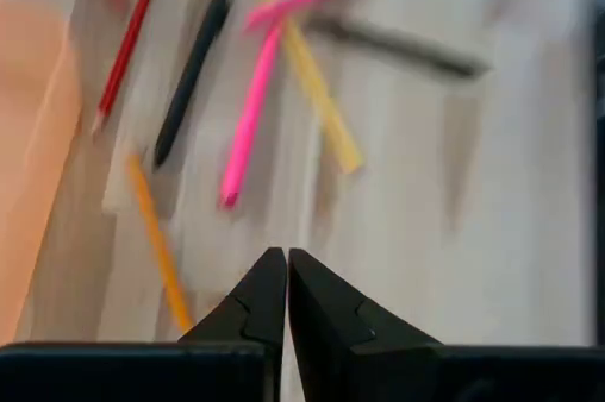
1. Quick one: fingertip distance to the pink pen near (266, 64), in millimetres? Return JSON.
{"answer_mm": 195}
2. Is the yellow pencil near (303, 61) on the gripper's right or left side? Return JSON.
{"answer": "right"}
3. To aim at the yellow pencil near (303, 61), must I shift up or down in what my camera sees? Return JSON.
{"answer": "up"}
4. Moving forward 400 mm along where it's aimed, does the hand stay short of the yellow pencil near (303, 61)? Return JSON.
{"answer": false}
